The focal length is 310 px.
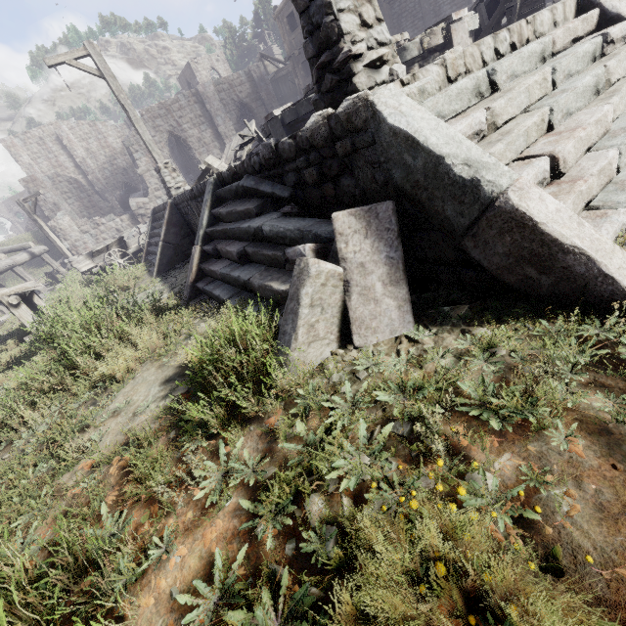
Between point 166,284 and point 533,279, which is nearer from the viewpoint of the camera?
point 533,279

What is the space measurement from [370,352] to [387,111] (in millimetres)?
1781

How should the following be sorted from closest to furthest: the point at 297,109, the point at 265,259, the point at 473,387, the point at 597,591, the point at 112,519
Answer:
the point at 597,591, the point at 473,387, the point at 112,519, the point at 265,259, the point at 297,109

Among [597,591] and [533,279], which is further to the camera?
[533,279]

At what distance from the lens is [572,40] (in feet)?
11.3

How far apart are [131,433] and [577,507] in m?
3.23

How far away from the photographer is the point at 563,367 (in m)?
1.71

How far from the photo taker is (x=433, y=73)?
267 cm

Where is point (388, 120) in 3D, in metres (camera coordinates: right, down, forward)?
(0.55, -1.39, 2.27)

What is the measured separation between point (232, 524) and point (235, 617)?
465 mm

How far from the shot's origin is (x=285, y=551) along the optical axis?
4.92 feet

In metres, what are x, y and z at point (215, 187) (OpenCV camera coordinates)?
(-1.67, -2.15, 5.36)

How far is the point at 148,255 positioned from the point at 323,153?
11062 millimetres

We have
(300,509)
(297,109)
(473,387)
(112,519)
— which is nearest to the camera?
(300,509)

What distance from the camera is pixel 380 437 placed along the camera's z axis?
5.63 feet

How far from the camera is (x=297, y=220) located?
3.45 m

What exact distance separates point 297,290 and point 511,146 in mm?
1975

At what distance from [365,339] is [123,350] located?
3.53 m

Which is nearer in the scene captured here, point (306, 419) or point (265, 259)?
point (306, 419)

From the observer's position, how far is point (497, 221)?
210 centimetres

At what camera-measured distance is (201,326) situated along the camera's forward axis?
434 centimetres

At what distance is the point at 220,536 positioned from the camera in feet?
5.67

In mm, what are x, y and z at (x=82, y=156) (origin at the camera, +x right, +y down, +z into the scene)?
(-26839, -18291, 36469)
